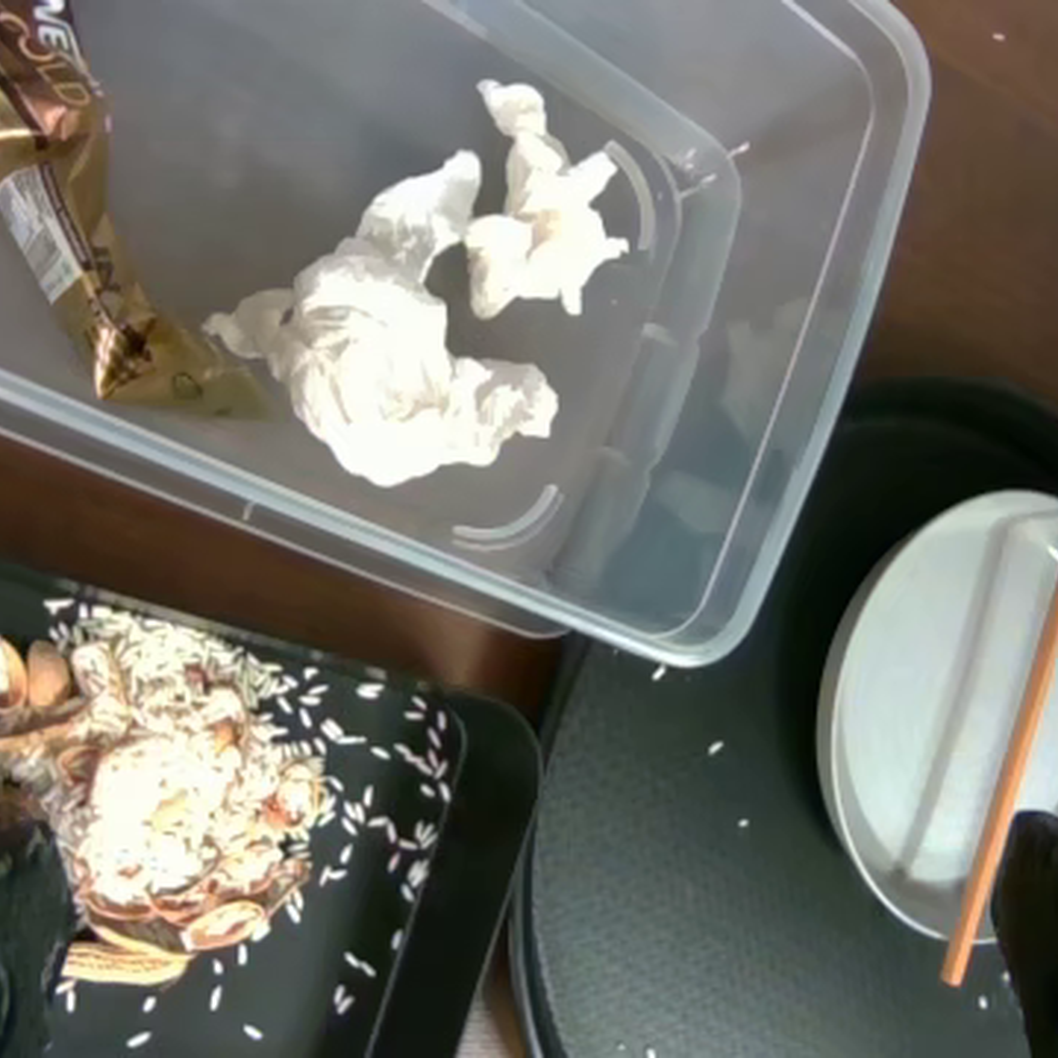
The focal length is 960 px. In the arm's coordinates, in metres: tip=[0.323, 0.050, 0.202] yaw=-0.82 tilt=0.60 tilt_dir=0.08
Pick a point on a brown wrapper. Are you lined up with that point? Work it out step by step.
Brown wrapper: pixel (30, 92)
Spot straight below the gripper: (265, 642)
Error right in the picture: about -0.061 m
Error up in the picture: about 0.142 m
Picture right, in the arm's axes = (cos(yaw), sin(yaw)) = (cos(-0.82), sin(-0.82)) = (0.682, -0.731)
Picture up, in the arm's axes = (-sin(yaw), cos(yaw)) = (0.731, 0.682)
Move = error right * picture right + error up * picture up = -0.061 * (0.682, -0.731) + 0.142 * (0.731, 0.682) = (0.062, 0.141) m
Goal = tip + move = (0.323, 0.050) + (0.062, 0.141) = (0.385, 0.191) m
Distance to move = sqrt(0.062^2 + 0.141^2) = 0.154 m
Lined up (within 0.02 m)? 0.154 >= 0.02, so no
